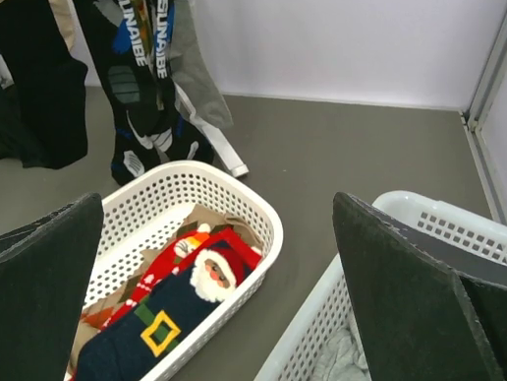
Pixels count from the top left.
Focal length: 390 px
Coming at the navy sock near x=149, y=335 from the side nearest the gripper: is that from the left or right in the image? Right
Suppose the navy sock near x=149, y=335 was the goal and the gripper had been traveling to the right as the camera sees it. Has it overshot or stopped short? Overshot
